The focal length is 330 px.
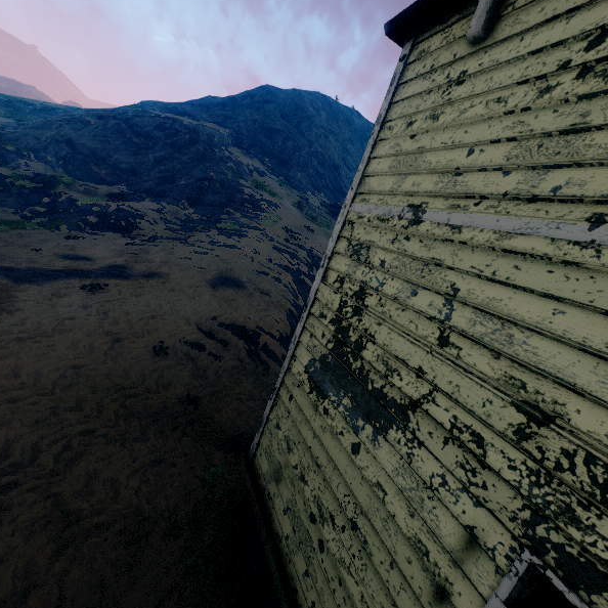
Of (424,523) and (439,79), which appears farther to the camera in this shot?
(439,79)

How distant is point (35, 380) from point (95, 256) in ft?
26.3

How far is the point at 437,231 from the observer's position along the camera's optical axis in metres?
2.85

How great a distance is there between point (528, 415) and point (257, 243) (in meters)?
16.6

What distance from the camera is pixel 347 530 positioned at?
2.90 m

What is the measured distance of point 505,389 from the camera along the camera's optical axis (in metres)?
2.07

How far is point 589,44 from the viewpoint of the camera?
2.16 meters

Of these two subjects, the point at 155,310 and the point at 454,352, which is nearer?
the point at 454,352

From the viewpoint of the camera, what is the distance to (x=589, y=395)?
1.69m

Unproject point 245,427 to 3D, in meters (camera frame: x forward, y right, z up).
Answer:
(7.51, -1.37, -2.87)

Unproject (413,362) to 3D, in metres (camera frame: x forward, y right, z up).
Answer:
(2.72, 0.90, -0.49)

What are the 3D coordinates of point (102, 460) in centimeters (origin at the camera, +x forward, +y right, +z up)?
(526, -331, -257)

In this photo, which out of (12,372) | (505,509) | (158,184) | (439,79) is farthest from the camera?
(158,184)

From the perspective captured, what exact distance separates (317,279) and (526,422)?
2961mm

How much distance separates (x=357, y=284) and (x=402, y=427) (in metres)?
1.62

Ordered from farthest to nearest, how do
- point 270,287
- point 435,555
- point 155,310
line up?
1. point 270,287
2. point 155,310
3. point 435,555

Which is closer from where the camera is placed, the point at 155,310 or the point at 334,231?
the point at 334,231

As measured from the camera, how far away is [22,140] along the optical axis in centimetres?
2485

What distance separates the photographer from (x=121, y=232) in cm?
1688

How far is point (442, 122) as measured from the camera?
313 centimetres

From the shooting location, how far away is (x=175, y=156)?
2637 centimetres

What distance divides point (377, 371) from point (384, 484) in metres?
0.95

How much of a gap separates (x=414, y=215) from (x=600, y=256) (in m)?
1.56
